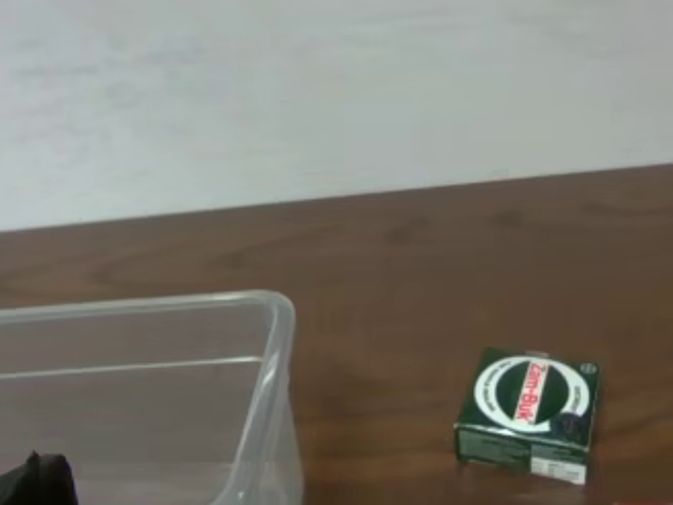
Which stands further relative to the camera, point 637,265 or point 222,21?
point 222,21

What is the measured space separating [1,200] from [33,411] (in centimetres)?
36.3

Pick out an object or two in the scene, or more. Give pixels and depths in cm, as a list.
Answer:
- green box (532, 409): 30.8 cm

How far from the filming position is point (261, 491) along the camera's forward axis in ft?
0.745

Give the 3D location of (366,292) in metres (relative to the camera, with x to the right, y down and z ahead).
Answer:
(0.022, 0.028, 0.465)

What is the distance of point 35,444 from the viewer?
0.344 m

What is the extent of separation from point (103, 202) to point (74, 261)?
0.258 feet

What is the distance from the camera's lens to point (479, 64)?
1.812 feet

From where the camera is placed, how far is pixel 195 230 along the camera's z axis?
0.595 m

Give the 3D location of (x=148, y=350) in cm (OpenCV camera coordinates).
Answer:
(-8.4, 4.4, 31.1)

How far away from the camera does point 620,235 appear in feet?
1.582

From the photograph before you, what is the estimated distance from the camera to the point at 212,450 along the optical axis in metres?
0.340

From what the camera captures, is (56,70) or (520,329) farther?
(56,70)

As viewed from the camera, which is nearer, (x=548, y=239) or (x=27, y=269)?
(x=548, y=239)

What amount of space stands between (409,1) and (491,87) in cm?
9.9

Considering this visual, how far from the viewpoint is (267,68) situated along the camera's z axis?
0.565 meters

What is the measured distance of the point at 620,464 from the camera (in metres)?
0.299

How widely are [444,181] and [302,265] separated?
0.564 feet
